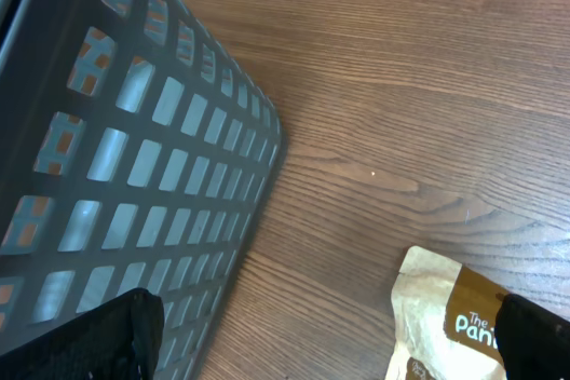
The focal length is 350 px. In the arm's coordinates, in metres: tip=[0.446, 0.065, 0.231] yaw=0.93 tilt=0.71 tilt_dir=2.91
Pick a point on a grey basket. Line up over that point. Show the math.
Grey basket: at (134, 138)
Going straight down, the gripper lands at: (404, 270)
Error right in the picture: about -0.113 m
Error up in the picture: about 0.071 m
Picture right, in the arm's axes = (cos(yaw), sin(yaw)) = (cos(0.93), sin(0.93)) = (0.598, 0.802)
Picture up, in the arm's axes = (-sin(yaw), cos(yaw)) = (-0.802, 0.598)
Move = error right * picture right + error up * picture up = -0.113 * (0.598, 0.802) + 0.071 * (-0.802, 0.598) = (-0.125, -0.048) m
Target = tip + move = (0.446, 0.065) + (-0.125, -0.048) = (0.321, 0.017) m
Length of the move = sqrt((-0.125)^2 + (-0.048)^2) = 0.134 m
Already lined up (within 0.02 m)? 0.134 >= 0.02, so no
